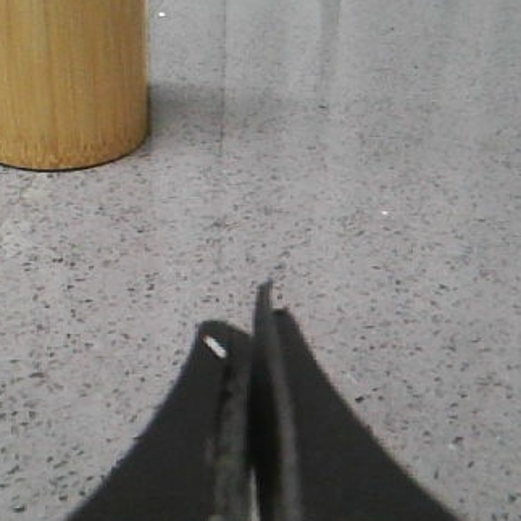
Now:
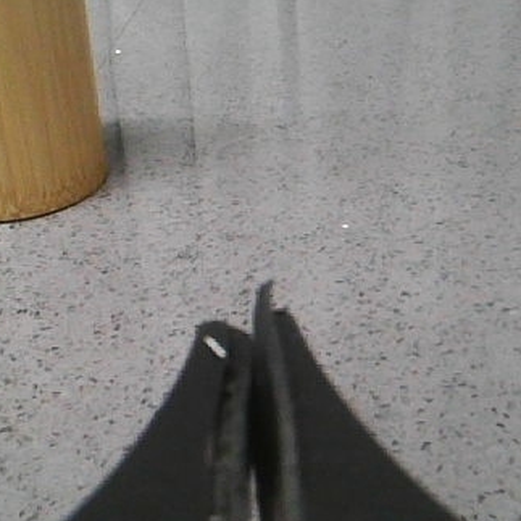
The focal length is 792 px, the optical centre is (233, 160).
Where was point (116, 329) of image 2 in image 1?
[150, 289]
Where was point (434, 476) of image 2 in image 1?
[465, 472]
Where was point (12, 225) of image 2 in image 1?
[50, 174]
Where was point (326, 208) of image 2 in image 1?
[366, 193]
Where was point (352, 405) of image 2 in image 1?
[385, 391]
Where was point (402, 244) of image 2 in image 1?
[442, 237]
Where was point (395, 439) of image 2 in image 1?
[427, 430]
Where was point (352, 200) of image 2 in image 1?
[392, 188]
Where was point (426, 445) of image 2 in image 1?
[458, 440]
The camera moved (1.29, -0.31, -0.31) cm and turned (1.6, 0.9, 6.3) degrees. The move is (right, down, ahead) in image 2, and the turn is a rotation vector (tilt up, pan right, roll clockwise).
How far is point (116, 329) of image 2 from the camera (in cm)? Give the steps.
Match in image 1: (150, 289)
Lens distortion: small
Corrected for the turn = (150, 289) rotated by (-1.6, -0.9, -6.3) degrees = (153, 321)
Parallax in x = 153 - 116 = 37 px
Pixels from centre = 153 - 233 = -80 px
Depth = (focal length * move right - pixels from centre * move ahead) / parallax = (792 * 1.29 - (-80) * (-0.31)) / 37 = (1021.68 - 24.8) / 37 = 996.88 / 37 = 26.9 cm
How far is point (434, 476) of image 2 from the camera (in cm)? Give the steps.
Match in image 1: (465, 472)
Lens distortion: small
Corrected for the turn = (465, 472) rotated by (-1.6, -0.9, -6.3) degrees = (488, 469)
Parallax in x = 488 - 434 = 54 px
Pixels from centre = 488 - 233 = 255 px
Depth = (focal length * move right - pixels from centre * move ahead) / parallax = (792 * 1.29 - 255 * (-0.31)) / 54 = (1021.68 - (-79.05)) / 54 = 1100.73 / 54 = 20.4 cm
